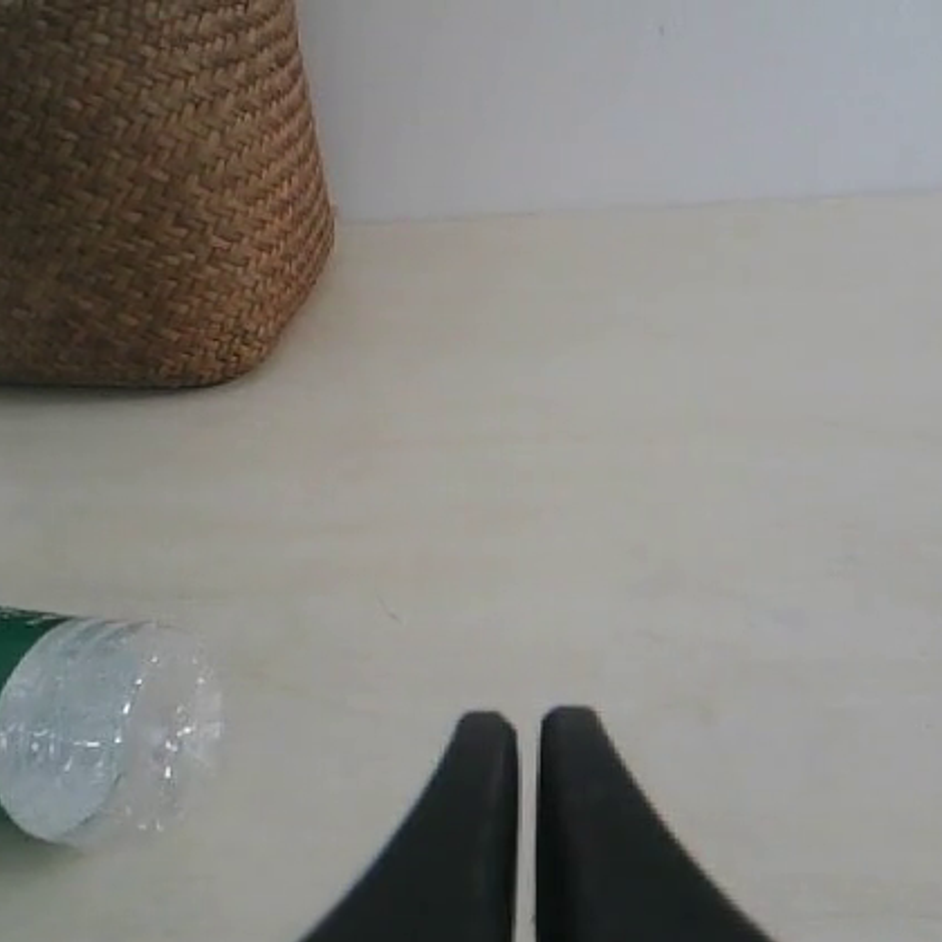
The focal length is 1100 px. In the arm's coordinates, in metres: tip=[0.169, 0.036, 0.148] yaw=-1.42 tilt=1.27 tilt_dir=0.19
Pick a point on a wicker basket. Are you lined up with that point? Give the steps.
Wicker basket: pixel (90, 173)
Where the gripper would land if lowered vertically: below the picture
Gap right in the picture ≈ -0.185 m
Gap up in the picture ≈ 0.366 m
Picture right, in the arm's axes = (cos(yaw), sin(yaw)) = (cos(-1.42), sin(-1.42)) = (0.150, -0.989)
Picture up, in the arm's axes = (-sin(yaw), cos(yaw)) = (0.989, 0.150)
Move = gap right × picture right + gap up × picture up = -0.185 × (0.150, -0.989) + 0.366 × (0.989, 0.150) = (0.334, 0.238) m
Goal = tip + move = (0.169, 0.036) + (0.334, 0.238) = (0.503, 0.274) m
Length of the move = √(0.334² + 0.238²) = 0.410 m
Lined up (within 0.02 m)? 0.410 ≥ 0.02, so no
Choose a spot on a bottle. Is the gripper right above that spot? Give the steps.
Bottle: pixel (70, 730)
Where the gripper would land if lowered vertically: below the picture
Gap right in the picture ≈ -0.133 m
Gap up in the picture ≈ 0.120 m
Picture right, in the arm's axes = (cos(yaw), sin(yaw)) = (cos(-1.42), sin(-1.42)) = (0.150, -0.989)
Picture up, in the arm's axes = (-sin(yaw), cos(yaw)) = (0.989, 0.150)
Move = gap right × picture right + gap up × picture up = -0.133 × (0.150, -0.989) + 0.120 × (0.989, 0.150) = (0.099, 0.150) m
Goal = tip + move = (0.169, 0.036) + (0.099, 0.150) = (0.268, 0.186) m
Length of the move = √(0.099² + 0.150²) = 0.180 m
Lined up (within 0.02 m)? 0.180 ≥ 0.02, so no
